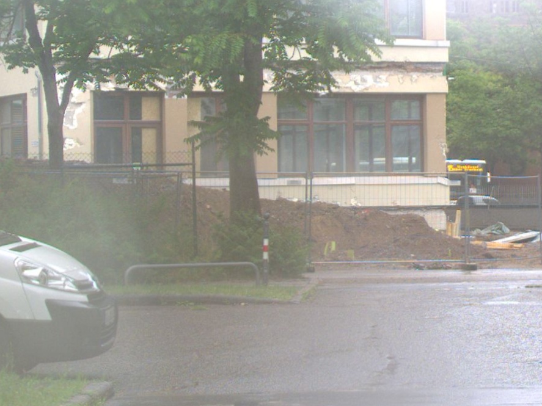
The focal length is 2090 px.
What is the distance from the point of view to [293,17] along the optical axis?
31.4 meters

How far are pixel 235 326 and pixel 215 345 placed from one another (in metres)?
2.20

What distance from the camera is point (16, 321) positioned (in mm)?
16200

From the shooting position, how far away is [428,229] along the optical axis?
174ft

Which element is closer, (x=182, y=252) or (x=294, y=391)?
(x=294, y=391)

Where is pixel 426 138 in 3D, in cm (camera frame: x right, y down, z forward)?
(481, -197, 6484)

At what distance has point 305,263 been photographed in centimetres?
3376

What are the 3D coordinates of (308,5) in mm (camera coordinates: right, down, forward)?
(606, -3212, 34206)

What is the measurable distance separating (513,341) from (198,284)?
8941mm

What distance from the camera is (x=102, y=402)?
47.0 feet

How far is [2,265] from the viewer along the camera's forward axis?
15.9 metres

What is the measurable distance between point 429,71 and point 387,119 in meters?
2.03

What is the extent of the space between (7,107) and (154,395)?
49329 mm

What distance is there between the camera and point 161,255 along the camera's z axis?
32763 mm

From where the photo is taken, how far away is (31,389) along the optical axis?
1440 cm

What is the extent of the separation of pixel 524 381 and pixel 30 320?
3793 millimetres

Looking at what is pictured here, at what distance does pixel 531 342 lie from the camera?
19.5 metres

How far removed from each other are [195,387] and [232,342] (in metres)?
4.37

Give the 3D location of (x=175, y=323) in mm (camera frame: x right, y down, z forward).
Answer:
(-1030, 1295, 22678)
